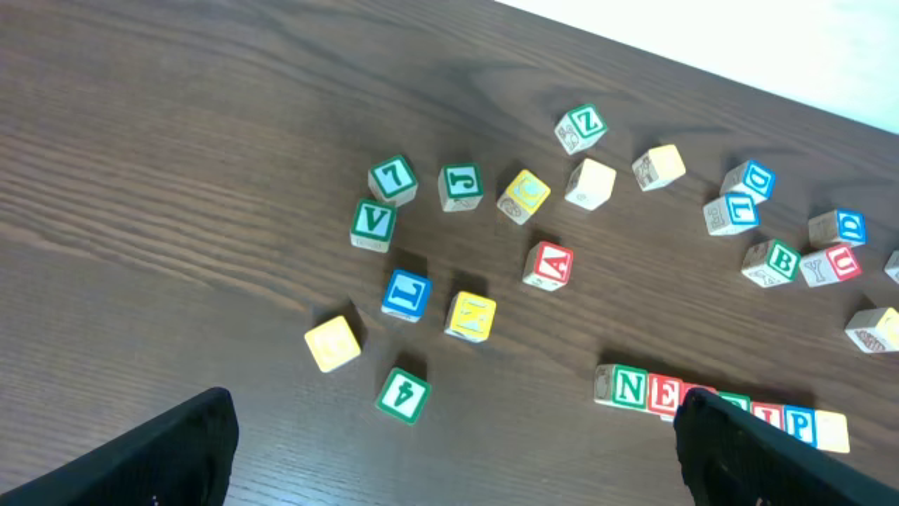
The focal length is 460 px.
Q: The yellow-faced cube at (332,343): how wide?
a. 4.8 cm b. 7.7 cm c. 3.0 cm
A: c.
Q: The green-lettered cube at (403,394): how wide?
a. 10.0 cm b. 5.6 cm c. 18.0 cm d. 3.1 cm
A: d.
